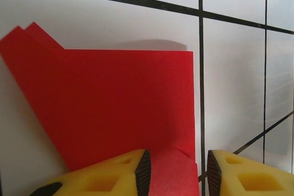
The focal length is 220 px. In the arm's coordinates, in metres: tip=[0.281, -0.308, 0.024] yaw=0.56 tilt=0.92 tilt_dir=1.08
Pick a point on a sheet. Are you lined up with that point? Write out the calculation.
Sheet: at (110, 101)
Where the gripper would land if lowered vertically: (162, 153)
Gap right in the picture ≈ -0.026 m
Gap up in the picture ≈ 0.027 m
Picture right, in the arm's axes = (cos(yaw), sin(yaw)) = (cos(0.56), sin(0.56)) = (0.847, 0.531)
Picture up, in the arm's axes = (-sin(yaw), cos(yaw)) = (-0.531, 0.847)
Move = gap right · picture right + gap up · picture up = -0.026 · (0.847, 0.531) + 0.027 · (-0.531, 0.847) = (-0.036, 0.009) m
Target = tip + move = (0.281, -0.308) + (-0.036, 0.009) = (0.245, -0.299) m
Distance to move = √((-0.036)² + 0.009²) = 0.037 m
Lined up (within 0.02 m)? 0.037 ≥ 0.02, so no
